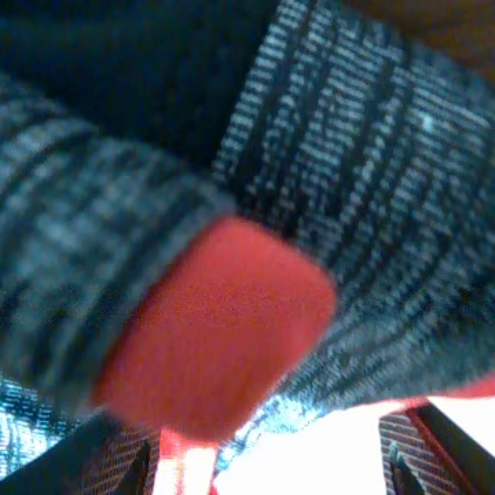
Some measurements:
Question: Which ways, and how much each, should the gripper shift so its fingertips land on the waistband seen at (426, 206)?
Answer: 2.2 cm to the right, 5.0 cm up, 1.4 cm back

